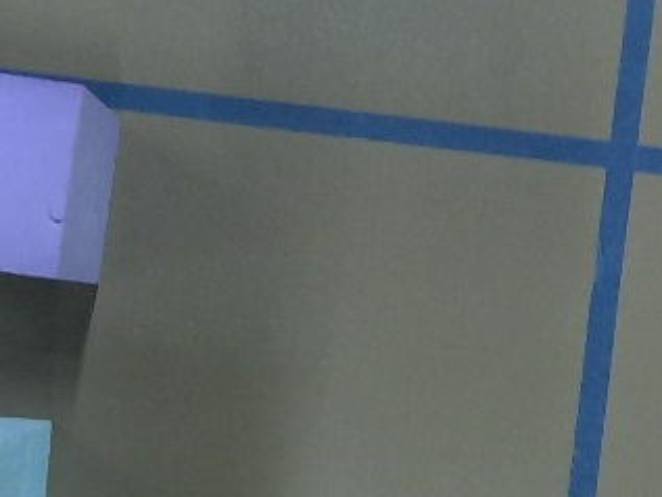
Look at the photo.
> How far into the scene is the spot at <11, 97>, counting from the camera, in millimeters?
292 millimeters.
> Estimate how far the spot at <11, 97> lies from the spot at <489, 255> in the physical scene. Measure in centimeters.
17.3 centimeters.
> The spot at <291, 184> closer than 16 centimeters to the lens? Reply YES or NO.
NO.
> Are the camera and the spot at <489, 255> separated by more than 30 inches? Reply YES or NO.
NO.
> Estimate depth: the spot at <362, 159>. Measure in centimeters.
35.3 centimeters.
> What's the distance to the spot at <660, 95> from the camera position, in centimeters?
35.7 centimeters.
